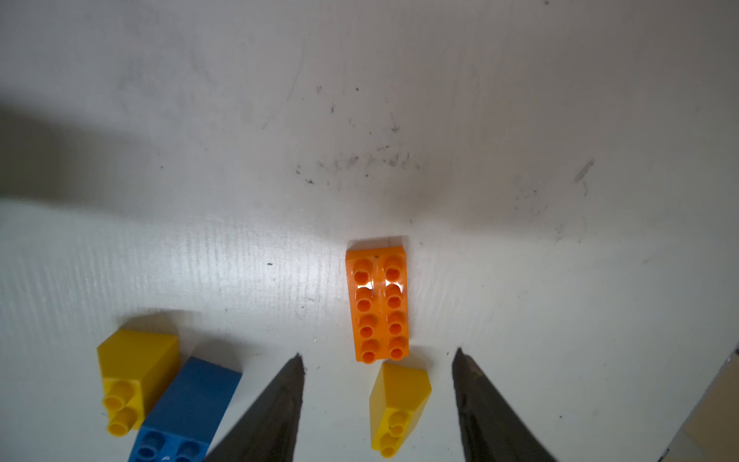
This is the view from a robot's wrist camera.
Q: If the picture were flipped upside down, would the small yellow sloped brick near (400, 400) be below the flat orange lego brick near (377, 303)?
1) no
2) yes
A: 1) no
Q: If the robot collected items in top-down order as shown in the photo, which of the flat orange lego brick near (377, 303) or the small yellow sloped brick near (400, 400) would be collected later?
1) the flat orange lego brick
2) the small yellow sloped brick
A: 2) the small yellow sloped brick
